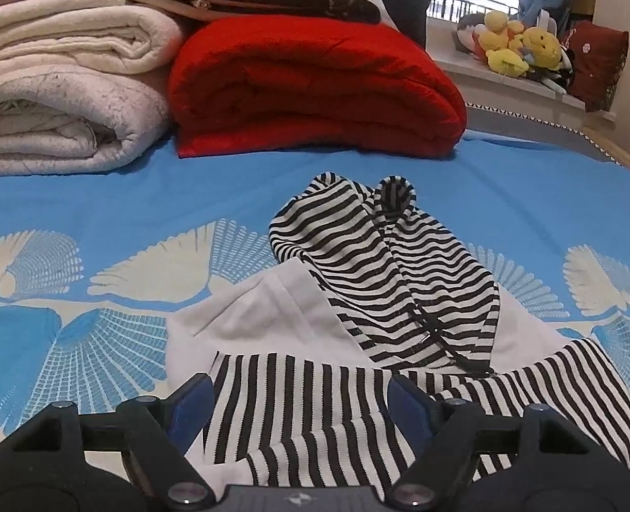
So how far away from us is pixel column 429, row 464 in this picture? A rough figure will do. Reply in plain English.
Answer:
About 66 millimeters.
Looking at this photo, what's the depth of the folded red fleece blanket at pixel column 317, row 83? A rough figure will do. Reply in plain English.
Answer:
Roughly 607 millimeters.
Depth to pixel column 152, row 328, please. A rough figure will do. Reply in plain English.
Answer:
342 millimeters or so.
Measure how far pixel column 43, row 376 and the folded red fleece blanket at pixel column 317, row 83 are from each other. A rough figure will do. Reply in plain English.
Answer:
My estimate is 580 millimeters.
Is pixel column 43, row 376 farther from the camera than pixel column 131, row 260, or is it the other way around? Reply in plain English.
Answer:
Pixel column 131, row 260 is the more distant one.
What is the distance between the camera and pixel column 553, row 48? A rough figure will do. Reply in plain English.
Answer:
Somewhere near 1068 millimeters.
